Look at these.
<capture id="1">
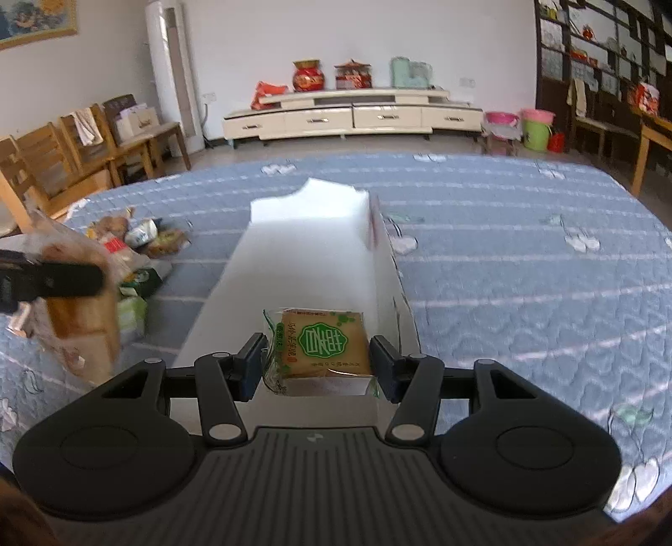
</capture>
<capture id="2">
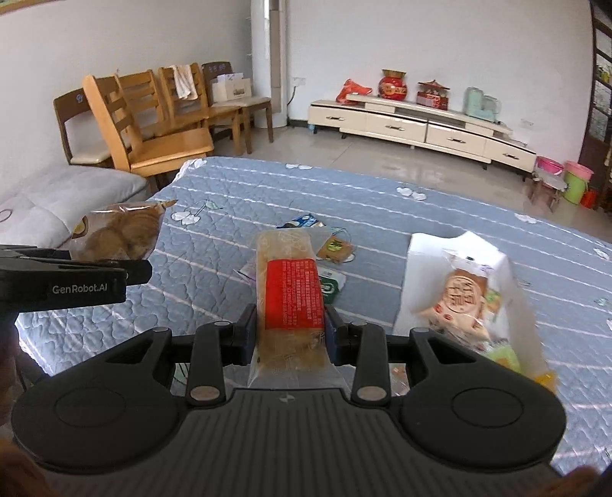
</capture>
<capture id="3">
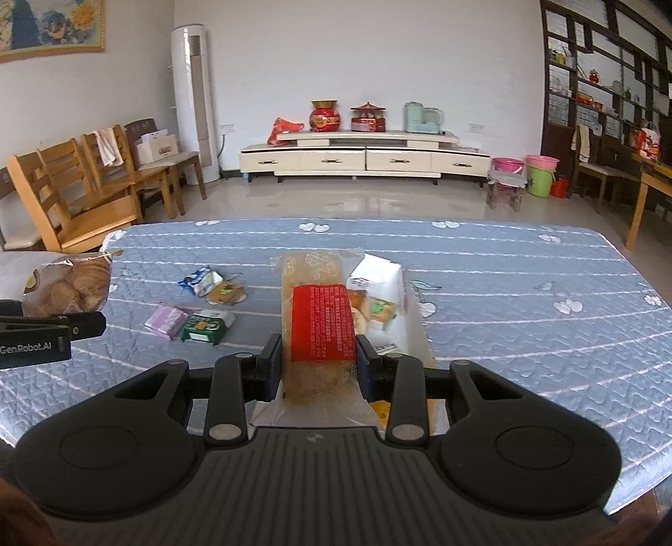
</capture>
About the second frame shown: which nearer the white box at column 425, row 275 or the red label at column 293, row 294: The red label
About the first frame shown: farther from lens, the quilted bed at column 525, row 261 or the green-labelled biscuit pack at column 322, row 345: The quilted bed
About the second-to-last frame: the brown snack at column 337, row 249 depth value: 0.42 meters
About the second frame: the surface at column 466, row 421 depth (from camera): 0.04 meters
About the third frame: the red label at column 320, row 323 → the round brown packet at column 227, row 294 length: 0.36 meters
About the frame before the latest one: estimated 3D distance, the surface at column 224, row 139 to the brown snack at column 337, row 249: 2.42 meters
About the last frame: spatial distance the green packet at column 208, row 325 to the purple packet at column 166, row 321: 0.07 meters
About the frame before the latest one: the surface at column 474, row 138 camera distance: 2.04 meters
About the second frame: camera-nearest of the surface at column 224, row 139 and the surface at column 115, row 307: The surface at column 115, row 307
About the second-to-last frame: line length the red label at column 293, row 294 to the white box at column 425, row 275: 0.29 meters
